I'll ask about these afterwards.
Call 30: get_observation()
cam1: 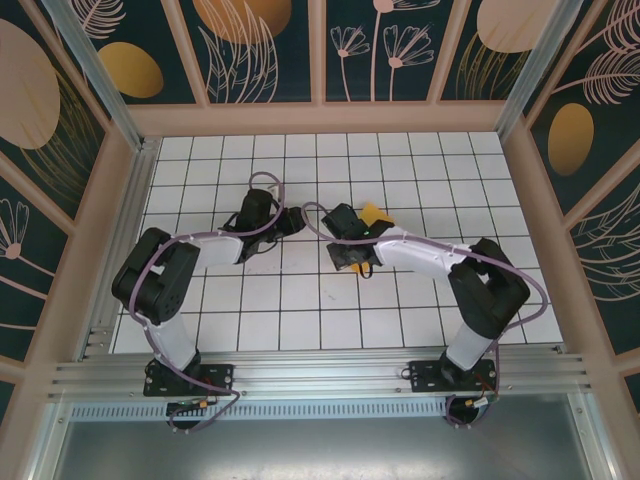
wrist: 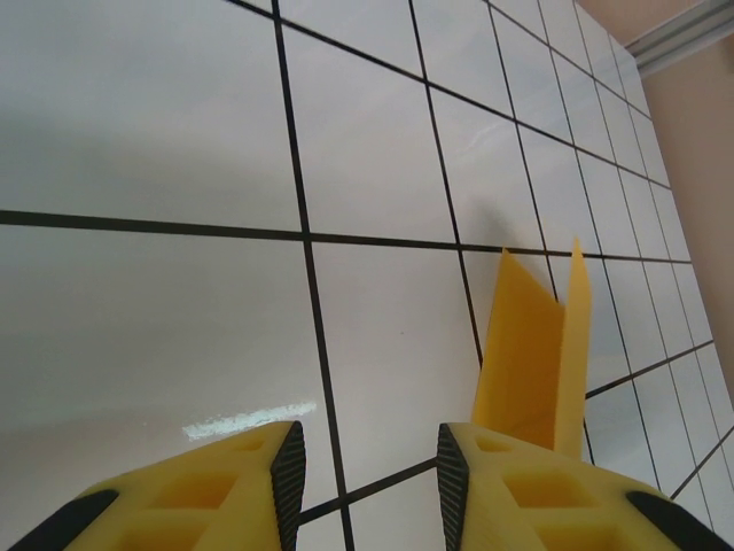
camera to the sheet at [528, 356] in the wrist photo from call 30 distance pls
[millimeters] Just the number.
269
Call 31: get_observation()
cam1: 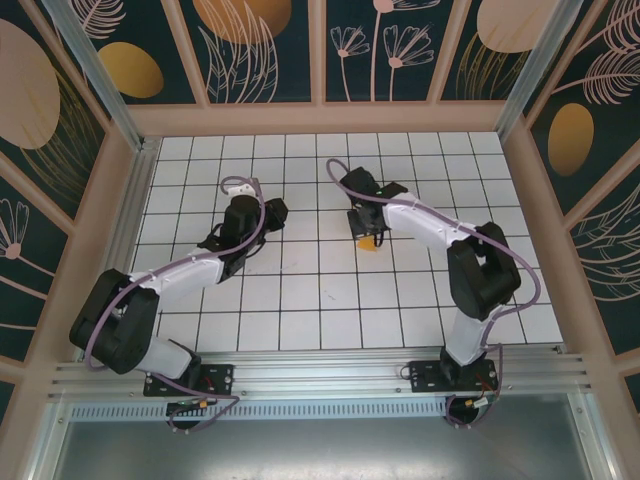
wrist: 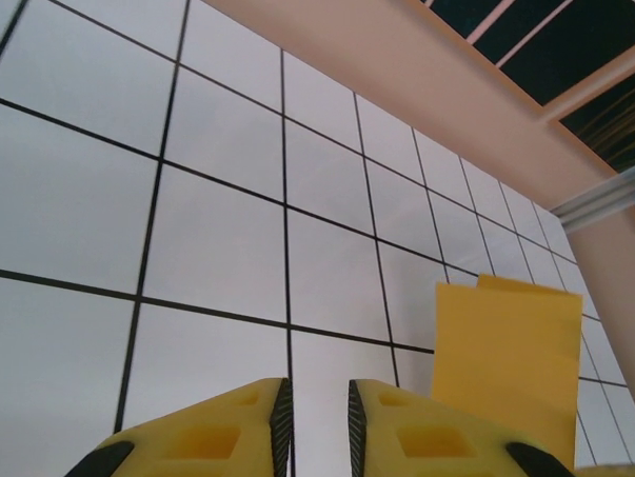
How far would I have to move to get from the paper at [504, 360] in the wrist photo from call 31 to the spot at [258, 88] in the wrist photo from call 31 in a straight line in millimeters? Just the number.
299
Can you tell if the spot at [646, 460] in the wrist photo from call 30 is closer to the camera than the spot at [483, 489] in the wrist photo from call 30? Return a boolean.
false
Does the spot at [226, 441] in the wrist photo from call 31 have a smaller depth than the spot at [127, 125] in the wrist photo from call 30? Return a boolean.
true
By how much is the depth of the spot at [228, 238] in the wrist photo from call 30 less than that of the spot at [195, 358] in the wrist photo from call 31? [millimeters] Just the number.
74
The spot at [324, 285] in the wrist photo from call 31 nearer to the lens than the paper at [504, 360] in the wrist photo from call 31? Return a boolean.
false
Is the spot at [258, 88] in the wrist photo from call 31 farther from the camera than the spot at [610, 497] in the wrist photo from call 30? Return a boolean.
true
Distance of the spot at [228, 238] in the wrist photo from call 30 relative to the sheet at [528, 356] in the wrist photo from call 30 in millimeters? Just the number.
192
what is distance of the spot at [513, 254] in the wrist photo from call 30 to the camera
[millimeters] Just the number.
284
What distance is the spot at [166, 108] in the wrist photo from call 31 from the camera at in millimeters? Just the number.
303
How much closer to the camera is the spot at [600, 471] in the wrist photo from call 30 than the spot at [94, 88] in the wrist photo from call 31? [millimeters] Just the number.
203
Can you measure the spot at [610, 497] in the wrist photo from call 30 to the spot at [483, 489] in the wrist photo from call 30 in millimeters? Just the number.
17
